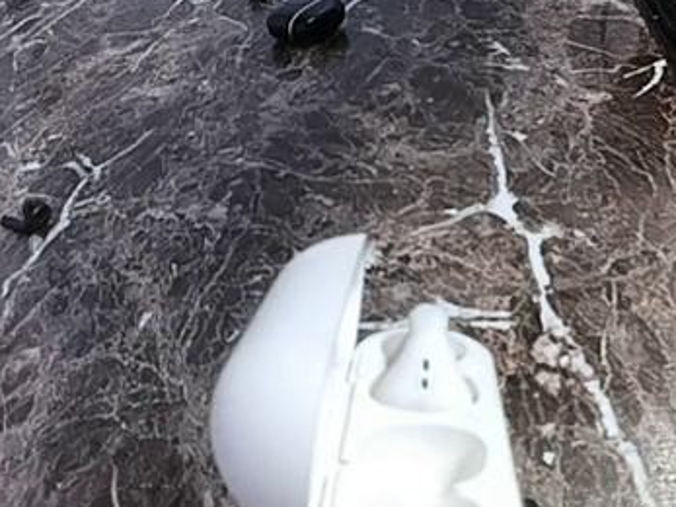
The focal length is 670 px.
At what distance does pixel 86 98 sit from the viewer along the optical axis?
1.377 feet

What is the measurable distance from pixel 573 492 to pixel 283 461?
156 mm

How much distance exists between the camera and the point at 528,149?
1.064 ft

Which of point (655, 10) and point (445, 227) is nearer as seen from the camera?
point (445, 227)

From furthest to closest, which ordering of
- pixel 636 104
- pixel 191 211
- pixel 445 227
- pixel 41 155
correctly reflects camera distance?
pixel 41 155 > pixel 636 104 > pixel 191 211 > pixel 445 227

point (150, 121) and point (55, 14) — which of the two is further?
point (55, 14)

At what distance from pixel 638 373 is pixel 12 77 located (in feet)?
1.539

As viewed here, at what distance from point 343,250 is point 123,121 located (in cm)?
32.3

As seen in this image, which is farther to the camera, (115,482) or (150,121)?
(150,121)

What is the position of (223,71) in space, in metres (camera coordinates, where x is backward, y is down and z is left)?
(-0.422, -0.117, 0.076)

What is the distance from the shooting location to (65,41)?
503mm

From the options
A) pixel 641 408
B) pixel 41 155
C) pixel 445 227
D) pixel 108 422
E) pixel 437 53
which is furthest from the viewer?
pixel 437 53

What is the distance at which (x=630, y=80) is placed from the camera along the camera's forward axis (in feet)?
1.189

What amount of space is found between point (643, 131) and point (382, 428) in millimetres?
296

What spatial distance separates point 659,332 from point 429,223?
0.362 feet

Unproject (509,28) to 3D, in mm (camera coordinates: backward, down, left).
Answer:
(-427, -153, -116)

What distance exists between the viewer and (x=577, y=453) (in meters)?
0.202

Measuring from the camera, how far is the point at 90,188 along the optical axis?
0.342 meters

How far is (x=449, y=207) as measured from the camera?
0.298m

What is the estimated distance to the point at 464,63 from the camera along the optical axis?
39.6cm

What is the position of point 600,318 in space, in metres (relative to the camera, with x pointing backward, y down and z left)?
(-0.240, 0.026, -0.099)

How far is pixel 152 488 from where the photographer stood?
0.211 metres

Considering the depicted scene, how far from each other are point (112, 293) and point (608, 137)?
254mm
